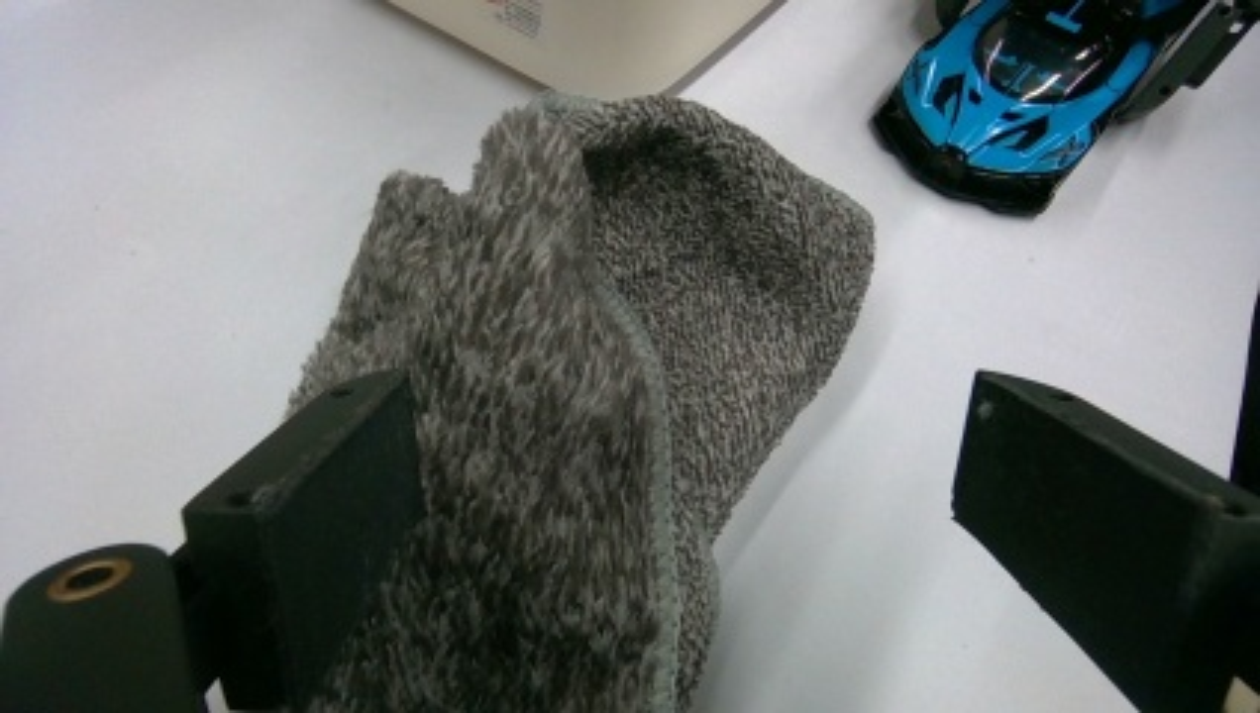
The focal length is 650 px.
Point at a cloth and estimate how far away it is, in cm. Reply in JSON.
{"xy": [595, 369], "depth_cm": 12.1}
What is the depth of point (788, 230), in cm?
16.2
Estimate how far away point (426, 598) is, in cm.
10.2
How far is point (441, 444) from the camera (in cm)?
10.6
